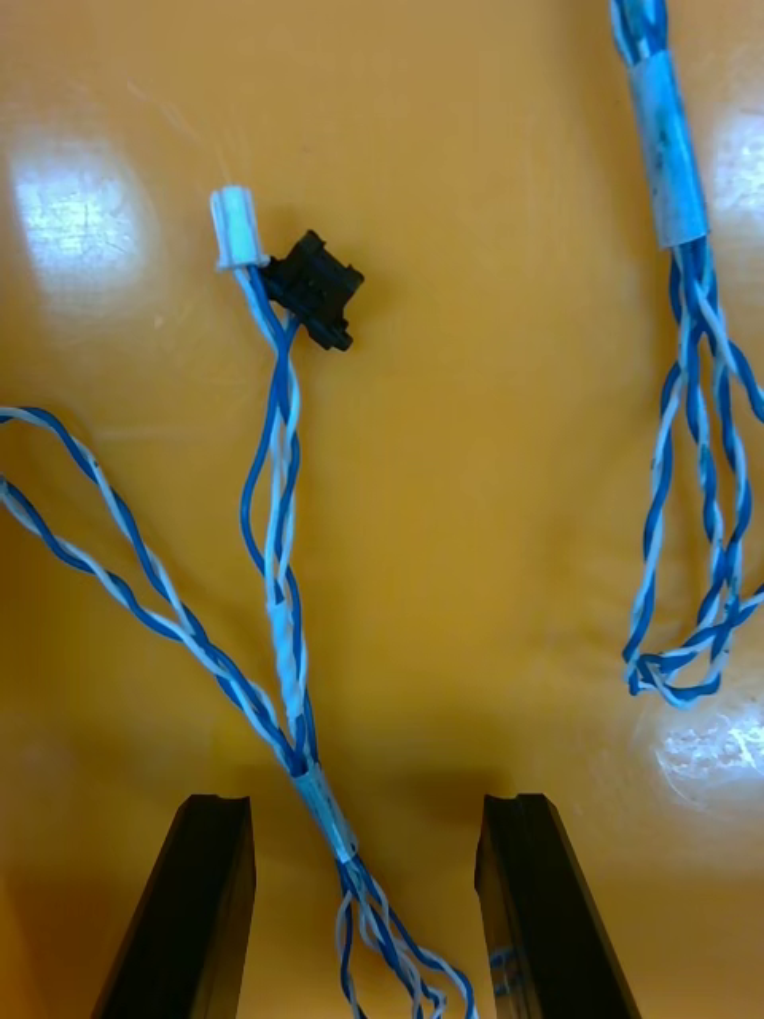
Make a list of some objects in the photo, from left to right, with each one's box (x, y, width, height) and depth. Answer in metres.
- blue white twisted cable: [0, 261, 477, 758]; 0.106 m
- white plastic connector: [210, 185, 59, 86]; 0.070 m
- black plastic connector: [259, 231, 105, 119]; 0.075 m
- white plastic connector: [293, 763, 65, 100]; 0.097 m
- blue white twisted cable: [611, 0, 153, 709]; 0.064 m
- white plastic connector: [629, 51, 81, 199]; 0.068 m

